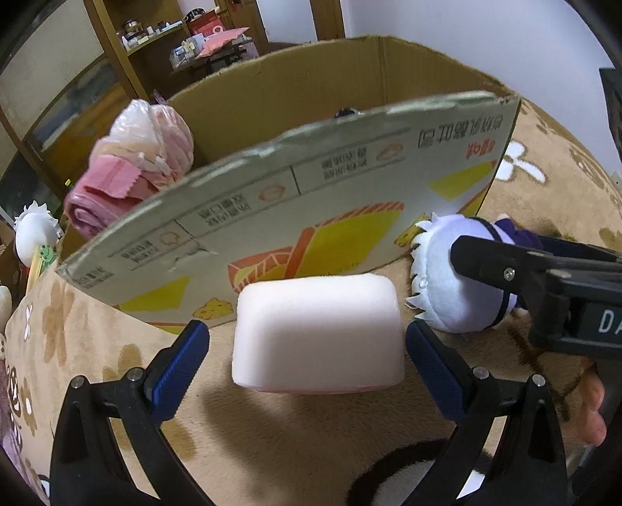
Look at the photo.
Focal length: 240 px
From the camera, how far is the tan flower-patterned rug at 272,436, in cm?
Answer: 11.3 centimeters
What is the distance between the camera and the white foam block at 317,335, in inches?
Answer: 3.8 inches
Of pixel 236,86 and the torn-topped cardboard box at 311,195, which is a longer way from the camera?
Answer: pixel 236,86
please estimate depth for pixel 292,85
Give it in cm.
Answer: 16.1 centimeters
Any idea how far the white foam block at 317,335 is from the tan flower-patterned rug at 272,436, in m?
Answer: 0.082 meters
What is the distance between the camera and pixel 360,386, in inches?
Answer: 3.3 inches
